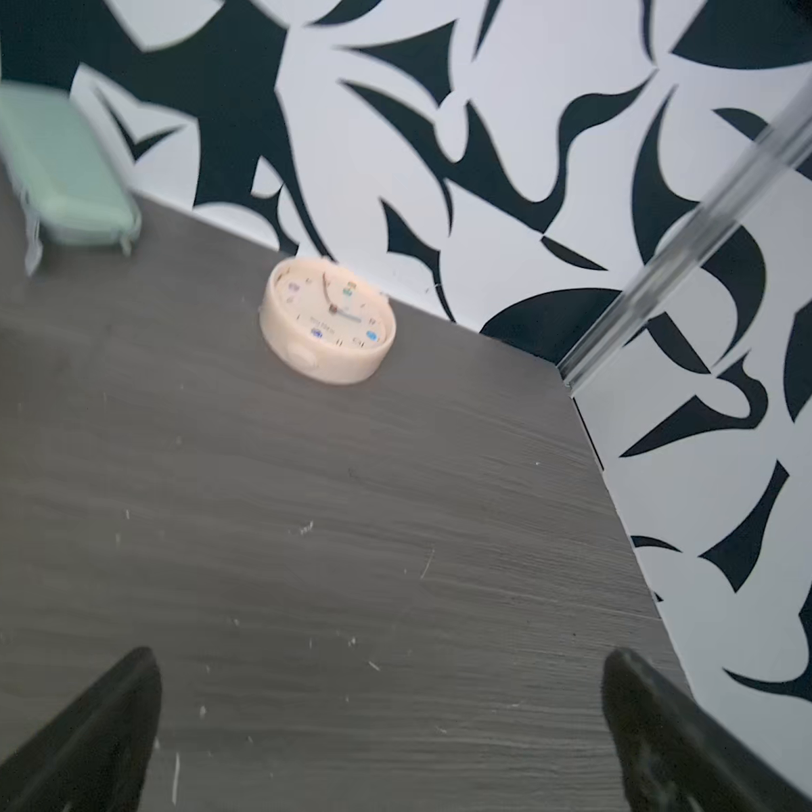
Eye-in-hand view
After exchanging the two side halves of this picture, would the right half contain the part of the green case at pixel 77,204? Answer: yes
If one sentence says the green case at pixel 77,204 is not left of centre and another says the green case at pixel 77,204 is not right of centre, which sentence is wrong, the second or the first? Answer: the first
